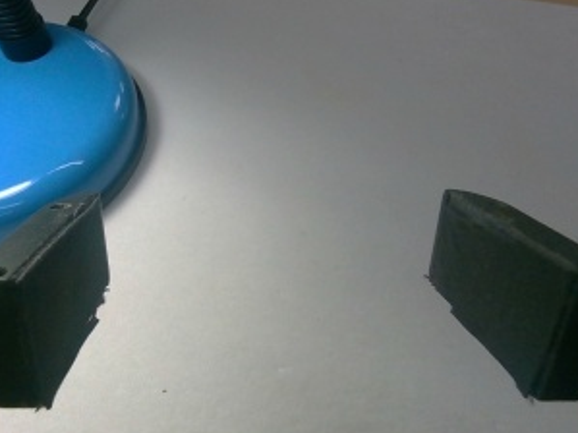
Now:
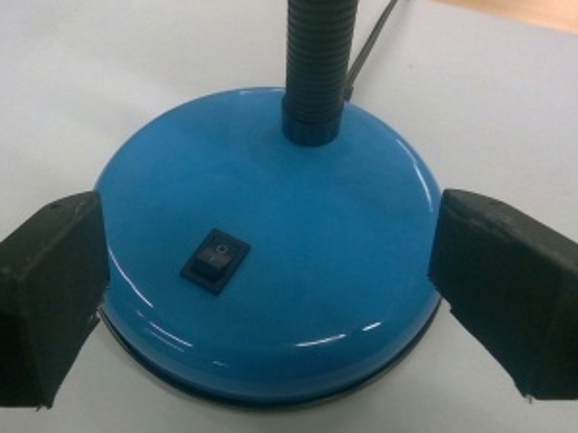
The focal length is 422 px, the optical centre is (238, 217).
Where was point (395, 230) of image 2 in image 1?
[83, 113]
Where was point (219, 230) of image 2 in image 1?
out of view
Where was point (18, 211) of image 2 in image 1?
out of view
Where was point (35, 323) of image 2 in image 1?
on the gripper
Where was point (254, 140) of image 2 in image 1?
out of view
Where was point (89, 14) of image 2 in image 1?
out of view
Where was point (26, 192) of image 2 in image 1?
out of view
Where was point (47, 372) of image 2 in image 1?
on the gripper
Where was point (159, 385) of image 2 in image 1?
out of view
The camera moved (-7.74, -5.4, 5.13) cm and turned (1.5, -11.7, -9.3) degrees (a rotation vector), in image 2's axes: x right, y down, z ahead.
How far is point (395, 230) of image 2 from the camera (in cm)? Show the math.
Match in image 1: (83, 113)
Lens distortion: small
With the camera's turn undone = (83, 113) rotated by (-1.5, 11.7, 9.3) degrees = (192, 114)
Shift in x = 192 − 395 = -203 px
Pixels from centre = 192 − 238 = -46 px
Depth = (focal length × move right − pixels from centre × move ahead) / shift = (422 × (-7.74) − (-46) × 5.13) / (-203) = (-3266.28 − (-235.98)) / (-203) = -3030.3 / (-203) = 14.9 cm
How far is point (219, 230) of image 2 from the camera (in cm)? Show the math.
Match in image 1: out of view, so can't triangulate
Depth by eye ≈ 14.8 cm
